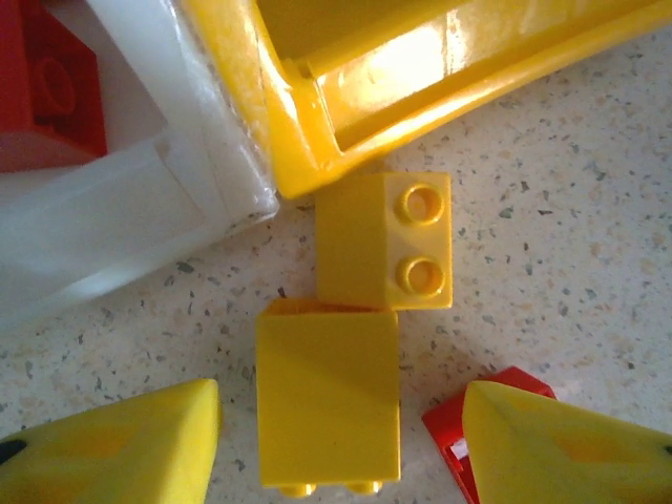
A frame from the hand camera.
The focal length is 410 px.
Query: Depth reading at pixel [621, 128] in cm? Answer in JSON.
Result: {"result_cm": 12.5}
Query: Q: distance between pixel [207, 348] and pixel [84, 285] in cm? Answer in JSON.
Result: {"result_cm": 4.3}
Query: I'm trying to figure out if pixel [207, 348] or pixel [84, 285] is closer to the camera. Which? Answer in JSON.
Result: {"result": "pixel [84, 285]"}
